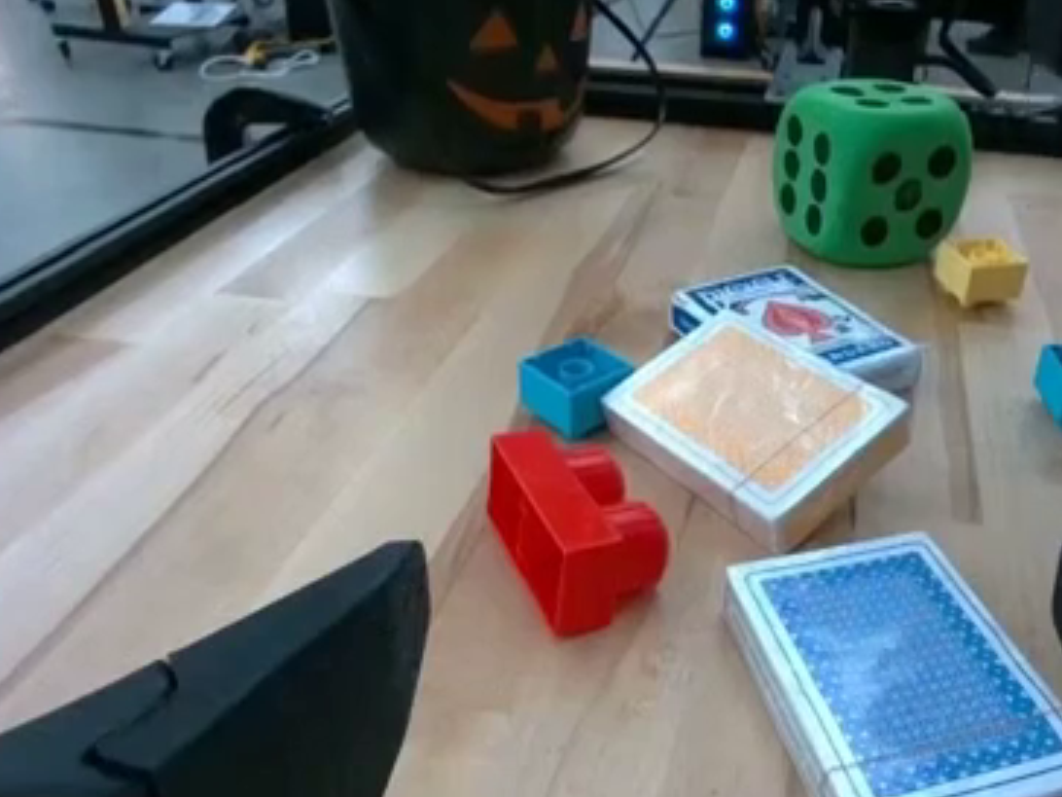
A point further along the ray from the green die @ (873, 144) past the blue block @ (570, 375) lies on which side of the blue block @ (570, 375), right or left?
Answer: left
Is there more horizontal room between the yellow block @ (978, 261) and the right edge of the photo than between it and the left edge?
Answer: no
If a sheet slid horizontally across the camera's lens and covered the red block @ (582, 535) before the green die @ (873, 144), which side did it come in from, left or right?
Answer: left
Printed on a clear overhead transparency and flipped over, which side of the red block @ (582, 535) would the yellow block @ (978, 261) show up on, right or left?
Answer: left
